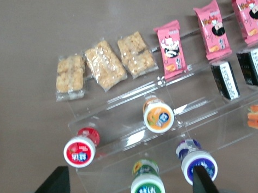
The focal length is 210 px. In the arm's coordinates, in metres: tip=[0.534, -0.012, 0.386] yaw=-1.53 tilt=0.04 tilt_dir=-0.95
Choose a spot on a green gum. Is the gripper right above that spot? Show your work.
Green gum: at (146, 186)
Going straight down, the gripper lands at: (138, 100)
Error right in the image ≈ 0.013 m
Error up in the image ≈ -0.108 m
Image right, in the arm's axes = (cos(yaw), sin(yaw)) = (cos(-1.53), sin(-1.53)) = (0.041, -0.999)
Image up, in the arm's axes = (-sin(yaw), cos(yaw)) = (0.999, 0.041)
Move = error right × image right + error up × image up = 0.013 × (0.041, -0.999) + (-0.108) × (0.999, 0.041) = (-0.107, -0.017) m
Target = tip + move = (0.534, -0.012) + (-0.107, -0.017) = (0.427, -0.029) m
Distance to move = √((-0.107)² + (-0.017)²) = 0.108 m
Lined up (within 0.02 m)? 0.108 ≥ 0.02, so no
